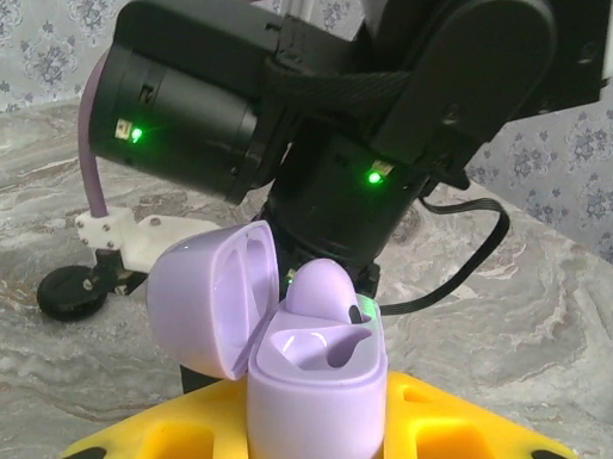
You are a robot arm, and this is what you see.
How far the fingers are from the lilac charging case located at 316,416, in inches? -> approximately 1.3in
